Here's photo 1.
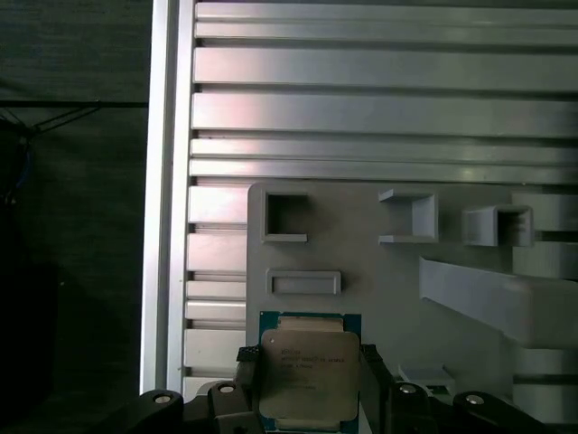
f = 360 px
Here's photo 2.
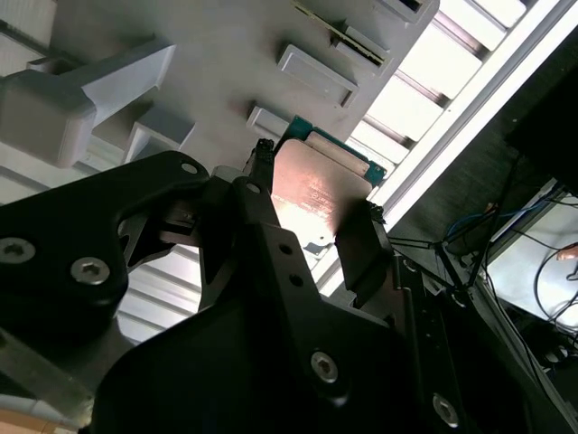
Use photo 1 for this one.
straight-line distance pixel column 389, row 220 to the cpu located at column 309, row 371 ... 171 millimeters
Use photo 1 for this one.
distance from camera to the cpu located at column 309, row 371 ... 152 millimeters
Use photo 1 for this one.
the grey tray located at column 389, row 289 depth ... 291 millimeters
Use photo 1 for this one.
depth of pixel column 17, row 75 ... 1187 millimeters
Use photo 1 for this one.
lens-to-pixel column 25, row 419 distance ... 1135 millimeters
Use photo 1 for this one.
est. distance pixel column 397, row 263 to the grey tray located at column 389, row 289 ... 22 millimeters
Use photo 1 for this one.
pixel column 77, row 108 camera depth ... 1026 millimeters
